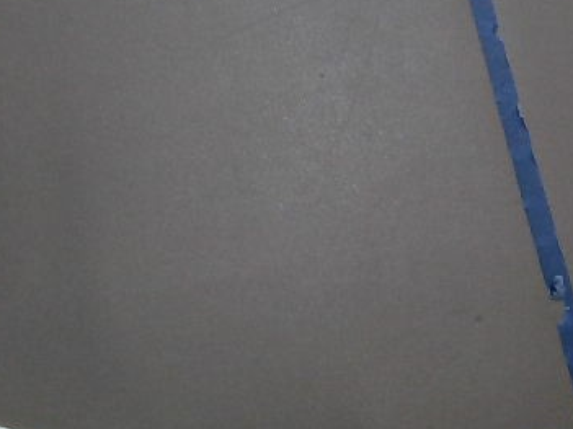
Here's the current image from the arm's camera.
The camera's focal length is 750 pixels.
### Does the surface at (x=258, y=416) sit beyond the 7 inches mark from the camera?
Yes.

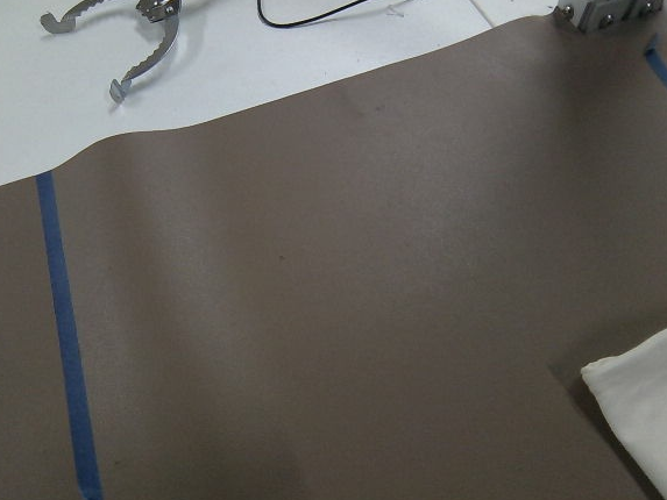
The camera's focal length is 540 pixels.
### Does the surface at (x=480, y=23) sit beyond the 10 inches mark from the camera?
Yes.

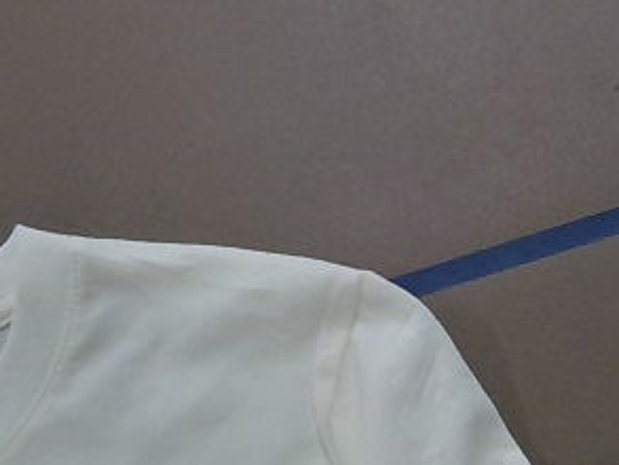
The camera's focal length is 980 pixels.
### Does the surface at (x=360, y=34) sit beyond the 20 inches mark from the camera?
No.

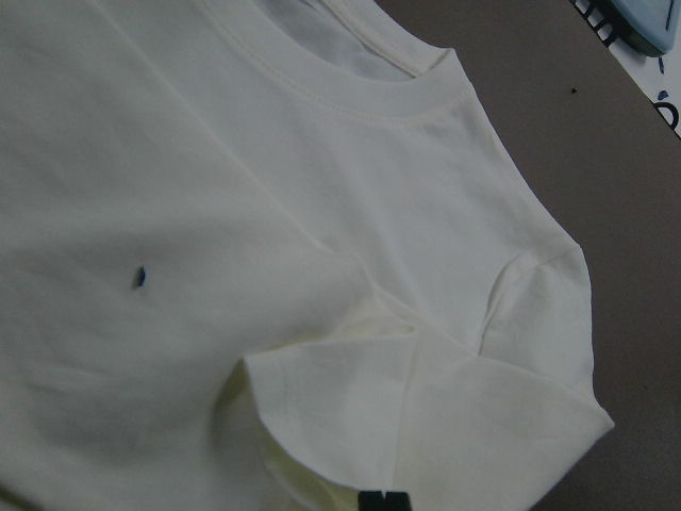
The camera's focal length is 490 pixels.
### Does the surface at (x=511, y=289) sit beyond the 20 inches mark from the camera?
No.

